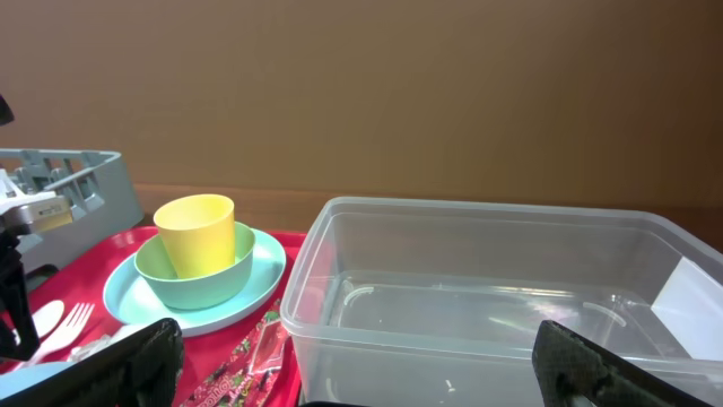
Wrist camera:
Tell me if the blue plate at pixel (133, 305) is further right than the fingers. no
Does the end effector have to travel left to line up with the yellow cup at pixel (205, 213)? yes
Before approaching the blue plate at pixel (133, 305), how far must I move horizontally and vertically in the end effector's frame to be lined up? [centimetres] left by 22.5 centimetres, down by 17.3 centimetres
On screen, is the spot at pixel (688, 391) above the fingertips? no
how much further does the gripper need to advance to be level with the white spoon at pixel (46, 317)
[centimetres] roughly 19.3 centimetres
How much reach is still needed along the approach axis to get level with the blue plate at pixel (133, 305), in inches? roughly 8.4 inches
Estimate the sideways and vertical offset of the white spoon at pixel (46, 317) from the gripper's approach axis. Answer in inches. left by 11.6 inches, down by 6.7 inches
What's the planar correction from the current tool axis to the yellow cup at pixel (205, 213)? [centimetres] left by 15.9 centimetres, down by 9.5 centimetres
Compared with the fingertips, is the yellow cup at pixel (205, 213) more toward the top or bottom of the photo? top
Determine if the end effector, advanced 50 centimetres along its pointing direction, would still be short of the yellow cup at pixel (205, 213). no
